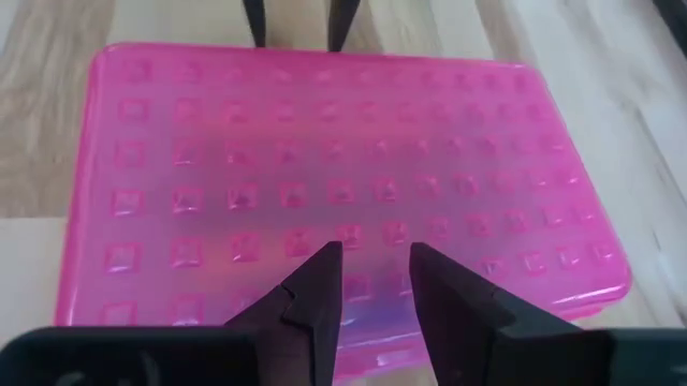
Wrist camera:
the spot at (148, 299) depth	0.108 meters
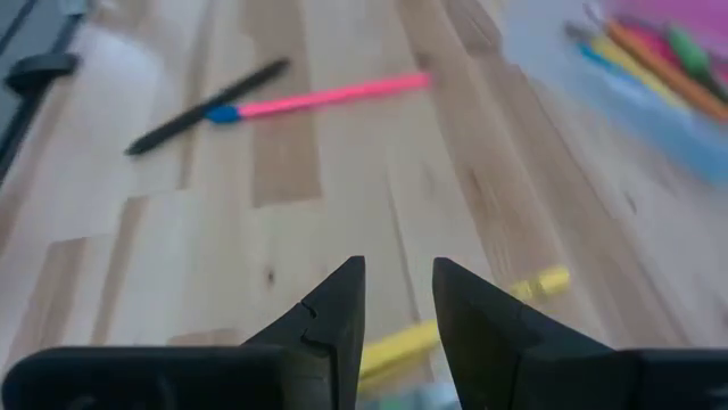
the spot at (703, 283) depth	0.189 meters
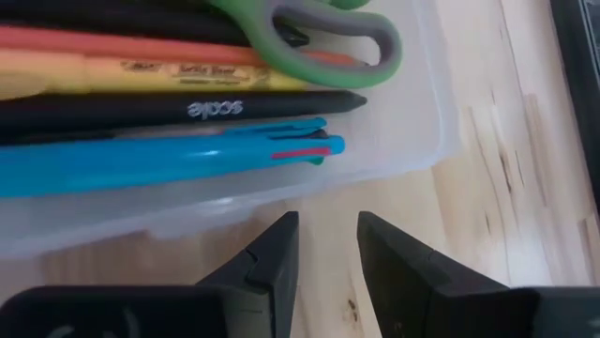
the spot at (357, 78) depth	0.121 meters
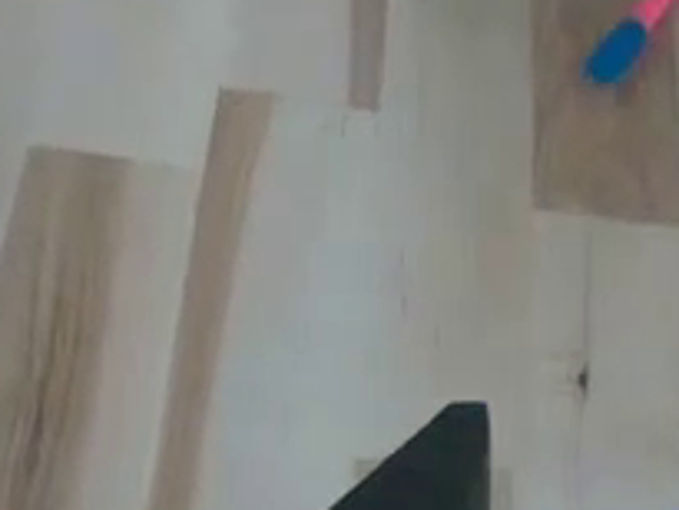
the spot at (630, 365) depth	0.270 meters
